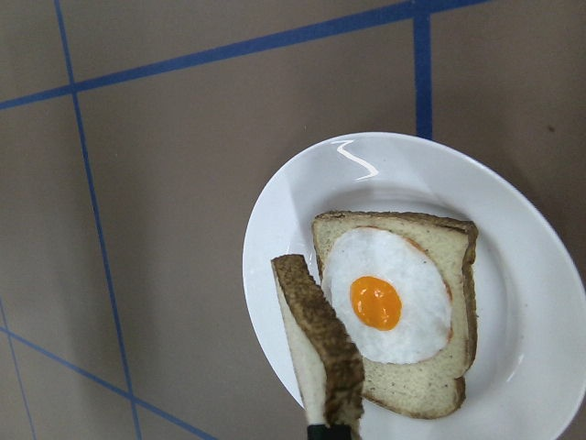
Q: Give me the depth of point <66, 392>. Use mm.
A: ~625mm
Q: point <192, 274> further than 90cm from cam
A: no
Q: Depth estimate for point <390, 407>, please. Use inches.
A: ~10.3in
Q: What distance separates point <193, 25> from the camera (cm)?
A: ~33.1cm
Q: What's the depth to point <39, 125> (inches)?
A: ~19.9in
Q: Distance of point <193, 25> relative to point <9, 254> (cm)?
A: ~51.9cm
